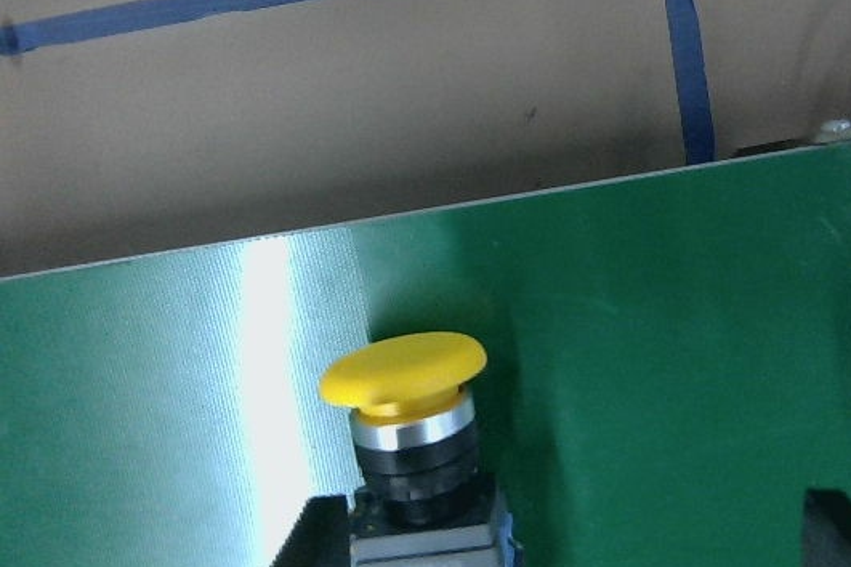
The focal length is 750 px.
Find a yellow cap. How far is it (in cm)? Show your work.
Location: (404, 378)
Edges: (324, 399), (484, 359)
Span in pixels = sqrt((484 - 324)^2 + (399 - 359)^2) = 165 px
True span ≈ 3.8 cm
Distance = focal length * true span / span in pixels = 750 * 3.8 / 165 = 17.3 cm
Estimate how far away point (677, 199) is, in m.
0.187
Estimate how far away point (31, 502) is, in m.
0.204
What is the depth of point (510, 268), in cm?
19.1
